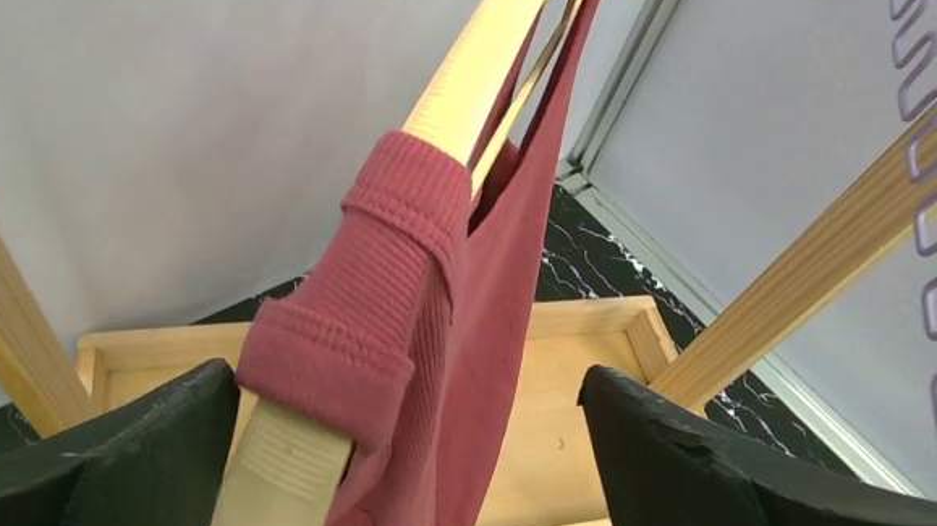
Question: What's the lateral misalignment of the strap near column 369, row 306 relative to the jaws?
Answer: left: 0.3 inches

